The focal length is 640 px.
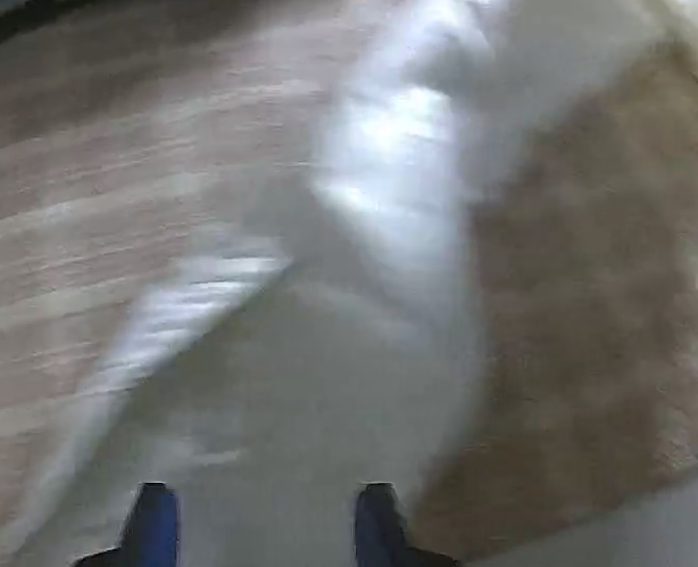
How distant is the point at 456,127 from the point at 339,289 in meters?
0.081

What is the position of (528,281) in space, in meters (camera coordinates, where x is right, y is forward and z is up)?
(0.058, 0.201, 0.001)

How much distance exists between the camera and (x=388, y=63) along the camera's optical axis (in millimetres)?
213

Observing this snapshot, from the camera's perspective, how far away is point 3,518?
14.8 cm

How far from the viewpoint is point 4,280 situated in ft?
0.608

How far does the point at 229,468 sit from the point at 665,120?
0.743 feet

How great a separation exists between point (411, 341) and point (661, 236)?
11.2 cm

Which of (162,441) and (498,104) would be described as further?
(498,104)

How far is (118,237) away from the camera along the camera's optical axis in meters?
0.196

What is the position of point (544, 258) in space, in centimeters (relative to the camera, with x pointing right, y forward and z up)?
(6.5, 20.6, 0.9)

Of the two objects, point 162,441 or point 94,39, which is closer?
point 162,441

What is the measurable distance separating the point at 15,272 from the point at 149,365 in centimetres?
6.3

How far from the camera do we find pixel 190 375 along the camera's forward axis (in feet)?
0.553

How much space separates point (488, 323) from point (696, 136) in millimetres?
146

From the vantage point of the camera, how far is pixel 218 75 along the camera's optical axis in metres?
0.236

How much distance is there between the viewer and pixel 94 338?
0.178m

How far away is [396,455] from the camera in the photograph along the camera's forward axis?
16.6 cm

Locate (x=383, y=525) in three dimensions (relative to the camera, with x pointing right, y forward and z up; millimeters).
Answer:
(6, 101, -40)

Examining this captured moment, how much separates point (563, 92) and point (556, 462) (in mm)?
150

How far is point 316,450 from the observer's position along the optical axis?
6.44 inches

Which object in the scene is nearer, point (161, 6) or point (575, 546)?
point (575, 546)
